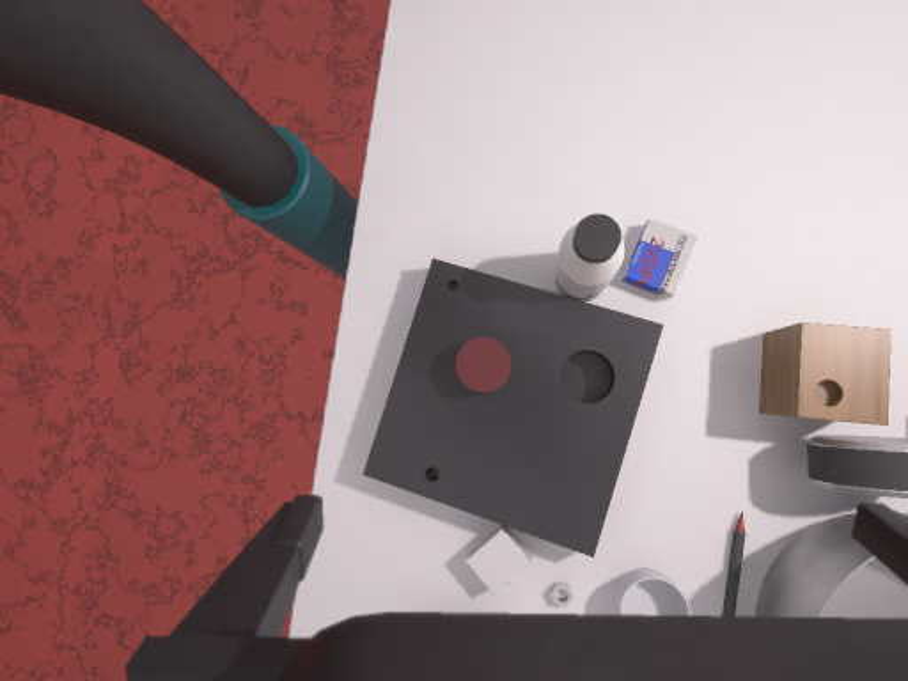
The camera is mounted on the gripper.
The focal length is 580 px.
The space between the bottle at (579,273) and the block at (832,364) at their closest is 13 centimeters.
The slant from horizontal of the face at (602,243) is 0°.
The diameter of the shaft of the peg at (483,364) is 4 centimeters.
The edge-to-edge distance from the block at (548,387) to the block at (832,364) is 9 centimeters.
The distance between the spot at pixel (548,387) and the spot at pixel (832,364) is 20 centimeters.
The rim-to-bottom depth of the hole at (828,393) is 1 centimeter.
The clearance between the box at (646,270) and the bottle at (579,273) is 1 centimeter.
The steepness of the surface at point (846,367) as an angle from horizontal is 0°.
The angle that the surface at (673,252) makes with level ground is 0°.
